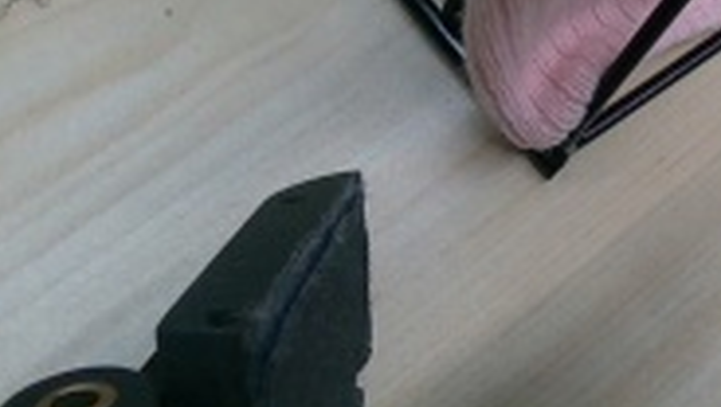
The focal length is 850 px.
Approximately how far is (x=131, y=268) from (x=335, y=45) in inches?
2.08

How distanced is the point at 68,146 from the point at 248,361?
0.098m

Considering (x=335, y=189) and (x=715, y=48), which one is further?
(x=715, y=48)

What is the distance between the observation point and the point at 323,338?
8.6cm

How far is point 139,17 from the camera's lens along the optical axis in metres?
0.167

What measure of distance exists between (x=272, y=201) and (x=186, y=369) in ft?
0.089

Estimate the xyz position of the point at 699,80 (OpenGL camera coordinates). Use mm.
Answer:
(66, 24, -156)

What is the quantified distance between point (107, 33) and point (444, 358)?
85 millimetres

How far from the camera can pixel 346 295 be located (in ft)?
0.308

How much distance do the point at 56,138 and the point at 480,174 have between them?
0.238 ft

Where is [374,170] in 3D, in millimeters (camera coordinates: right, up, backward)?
(3, 6, -154)

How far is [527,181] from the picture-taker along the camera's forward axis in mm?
151

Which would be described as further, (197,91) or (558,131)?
(197,91)

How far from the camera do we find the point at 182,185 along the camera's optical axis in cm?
15.5

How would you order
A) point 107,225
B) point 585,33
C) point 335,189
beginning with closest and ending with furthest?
1. point 335,189
2. point 585,33
3. point 107,225

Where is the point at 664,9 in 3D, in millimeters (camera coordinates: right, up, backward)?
(47, 30, -125)

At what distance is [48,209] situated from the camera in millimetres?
155

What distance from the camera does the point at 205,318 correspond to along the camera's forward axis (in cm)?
7.4

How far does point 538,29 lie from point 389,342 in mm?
57

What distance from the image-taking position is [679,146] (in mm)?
152

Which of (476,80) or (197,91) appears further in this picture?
(197,91)

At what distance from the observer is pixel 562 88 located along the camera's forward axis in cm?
13.4

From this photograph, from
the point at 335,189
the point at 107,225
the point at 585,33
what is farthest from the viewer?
the point at 107,225
